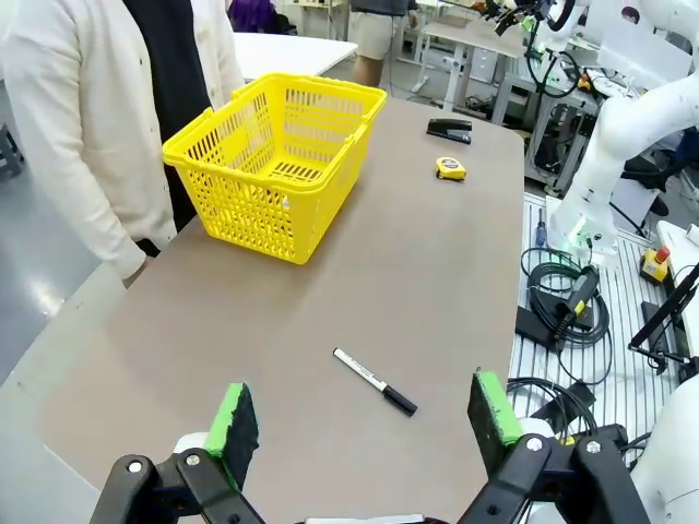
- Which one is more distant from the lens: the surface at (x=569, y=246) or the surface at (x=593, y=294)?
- the surface at (x=569, y=246)
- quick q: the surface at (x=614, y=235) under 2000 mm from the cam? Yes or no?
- yes
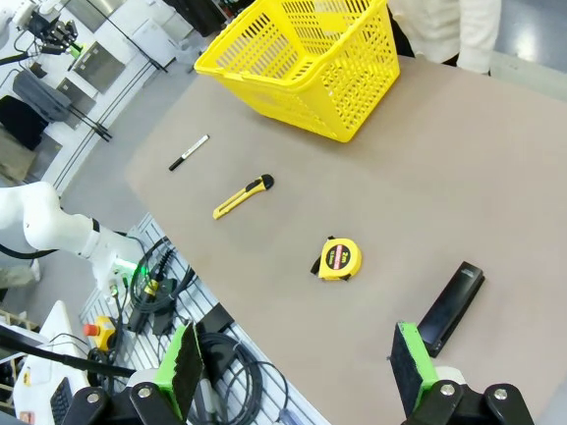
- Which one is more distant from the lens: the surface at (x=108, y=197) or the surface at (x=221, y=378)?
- the surface at (x=108, y=197)
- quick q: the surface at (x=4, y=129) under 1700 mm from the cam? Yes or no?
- no
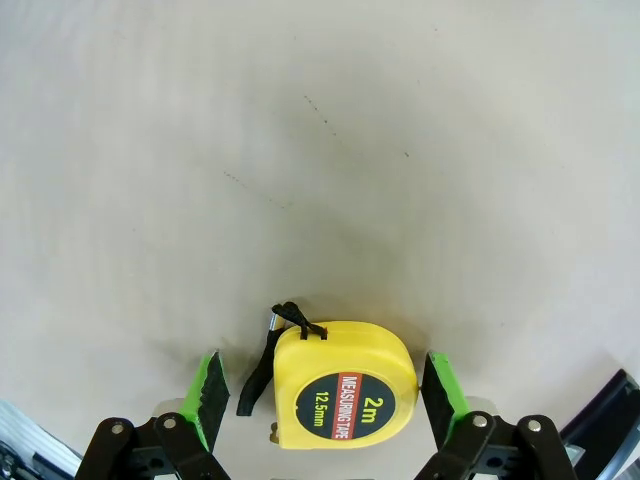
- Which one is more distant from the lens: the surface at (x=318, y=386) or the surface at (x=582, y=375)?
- the surface at (x=582, y=375)
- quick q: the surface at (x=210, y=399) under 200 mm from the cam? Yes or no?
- yes
